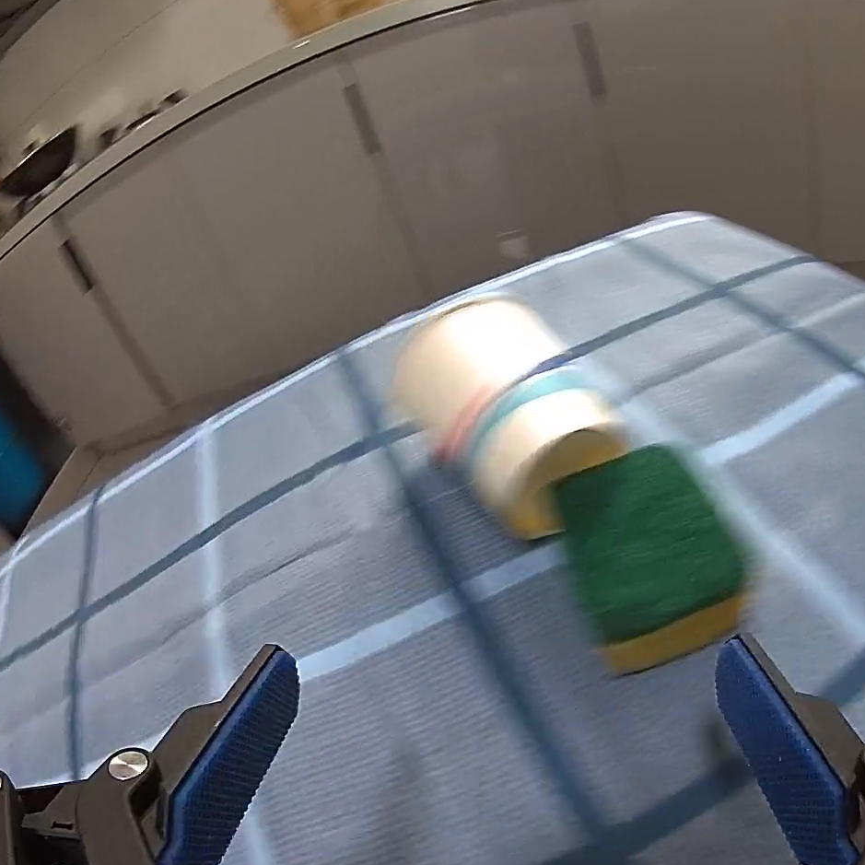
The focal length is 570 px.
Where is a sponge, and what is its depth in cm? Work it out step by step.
Pixel: (659, 575)
Endpoints: (572, 588), (723, 523)
Apparent span = √((723 − 572)² + (588 − 523)²) = 164 px
Real span ≈ 5.1 cm
Depth = focal length × real span ÷ apparent span = 570 × 5.1 ÷ 164 = 17.7 cm
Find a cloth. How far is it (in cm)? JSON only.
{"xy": [500, 857], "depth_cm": 13.9}
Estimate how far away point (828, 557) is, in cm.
17.7
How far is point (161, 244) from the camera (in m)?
1.04
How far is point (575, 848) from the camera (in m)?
0.14
